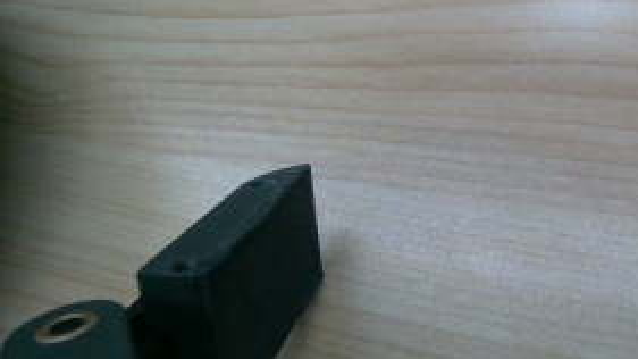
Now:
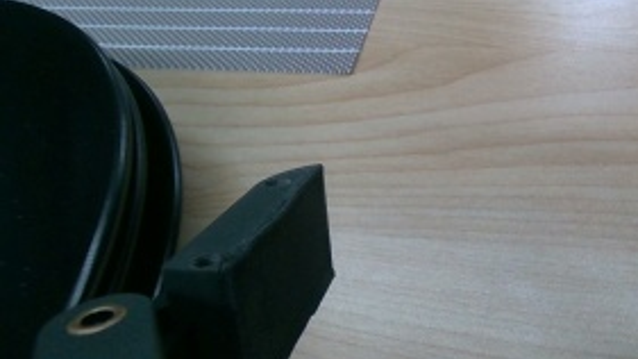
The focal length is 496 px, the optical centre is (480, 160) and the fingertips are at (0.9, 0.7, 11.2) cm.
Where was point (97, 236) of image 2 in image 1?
out of view
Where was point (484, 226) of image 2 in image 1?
[444, 170]
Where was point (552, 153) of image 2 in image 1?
[545, 78]
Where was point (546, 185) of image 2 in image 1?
[533, 120]
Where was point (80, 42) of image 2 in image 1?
out of view
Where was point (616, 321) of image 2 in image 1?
[617, 316]
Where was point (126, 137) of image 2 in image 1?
out of view
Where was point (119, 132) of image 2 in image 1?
out of view
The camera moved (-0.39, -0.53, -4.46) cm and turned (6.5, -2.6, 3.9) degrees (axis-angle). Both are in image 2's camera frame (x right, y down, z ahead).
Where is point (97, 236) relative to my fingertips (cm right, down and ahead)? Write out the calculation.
In image 1: out of view, so can't triangulate
Depth by eye: about 11.3 cm
Right of the camera = (x - centre x) * depth / focal length = (97 - 480) * 11.3 / 496 = -8.7 cm
Down from the camera = (y - centre y) * depth / focal length = (236 - 160) * 11.3 / 496 = 1.7 cm
Offset = (right, down, depth) - fingertips = (-8.7, 1.7, 11.3) - (0.9, 0.7, 11.2) = (-9.6, 1.0, 0.1) cm
Is that point where the fingertips would close? no
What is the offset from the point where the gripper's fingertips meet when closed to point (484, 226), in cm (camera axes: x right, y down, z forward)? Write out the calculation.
In image 1: (444, 170)
Lens distortion: small
Without the rotation = (444, 170) rotated by (-6.5, 2.6, -3.9) degrees = (469, 228)
Disparity in x = 469 - 484 = -15 px
Pixels from centre = 469 - 480 = -11 px
Depth = (focal length * move right - pixels from centre * move ahead) / disparity = (496 * (-0.39) - (-11) * (-4.46)) / (-15) = (-193.44 - 49.06) / (-15) = -242.5 / (-15) = 16.2 cm
Right of the camera = (x - centre x) * depth / focal length = (484 - 480) * 16.2 / 496 = 0.1 cm
Down from the camera = (y - centre y) * depth / focal length = (226 - 160) * 16.2 / 496 = 2.2 cm
Offset = (right, down, depth) - fingertips = (0.1, 2.2, 16.2) - (0.9, 0.7, 11.2) = (-0.8, 1.5, 5.0) cm
Is that point where the fingertips would close? no
